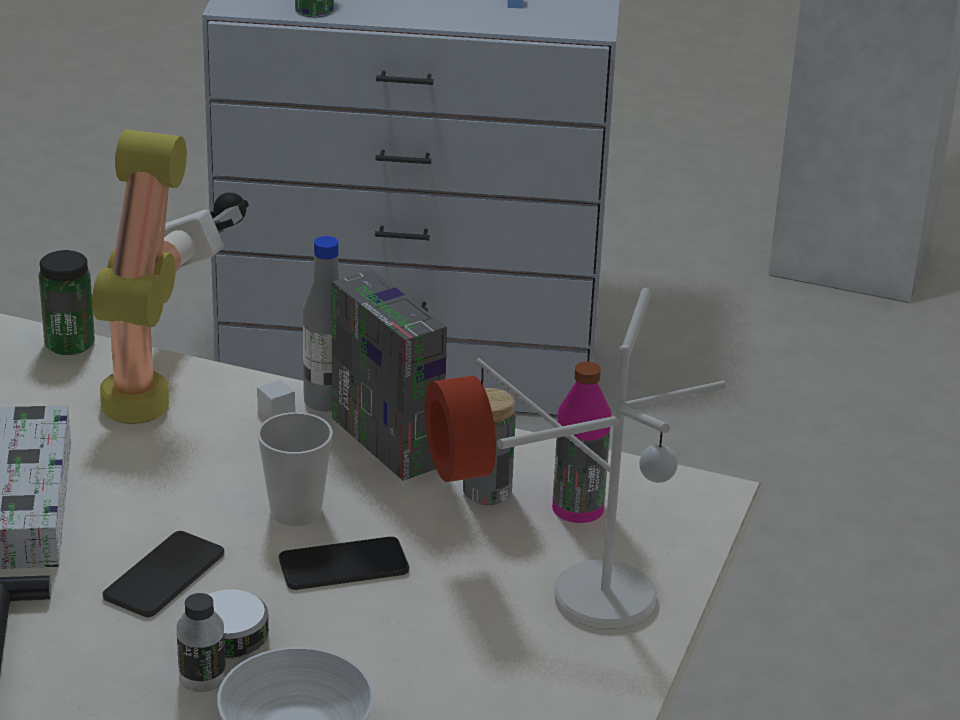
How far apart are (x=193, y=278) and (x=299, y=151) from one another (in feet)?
2.65

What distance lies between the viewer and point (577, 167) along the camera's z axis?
411.0cm

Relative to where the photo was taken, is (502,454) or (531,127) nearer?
(502,454)

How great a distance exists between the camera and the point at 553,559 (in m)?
2.49

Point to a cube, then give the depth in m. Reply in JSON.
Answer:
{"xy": [275, 399], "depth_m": 2.707}

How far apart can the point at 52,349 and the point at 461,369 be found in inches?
63.75

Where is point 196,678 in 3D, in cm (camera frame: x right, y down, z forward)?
(-29.9, 33.6, 226.3)

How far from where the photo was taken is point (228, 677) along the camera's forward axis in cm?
222.3

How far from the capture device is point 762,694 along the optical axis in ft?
12.10

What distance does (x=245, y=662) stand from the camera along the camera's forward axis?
2.24 metres

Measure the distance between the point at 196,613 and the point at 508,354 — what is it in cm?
215.7

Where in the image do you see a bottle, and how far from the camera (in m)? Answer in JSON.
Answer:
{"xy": [571, 463], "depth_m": 2.517}

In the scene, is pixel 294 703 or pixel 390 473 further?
pixel 390 473

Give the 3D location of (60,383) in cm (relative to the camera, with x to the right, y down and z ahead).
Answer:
(-54.5, 3.1, 278.4)

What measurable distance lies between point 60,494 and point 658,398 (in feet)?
2.36

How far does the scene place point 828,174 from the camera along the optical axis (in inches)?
188.25

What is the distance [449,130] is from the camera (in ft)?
13.43

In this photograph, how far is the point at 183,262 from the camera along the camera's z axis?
9.345 ft

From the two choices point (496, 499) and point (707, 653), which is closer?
point (496, 499)
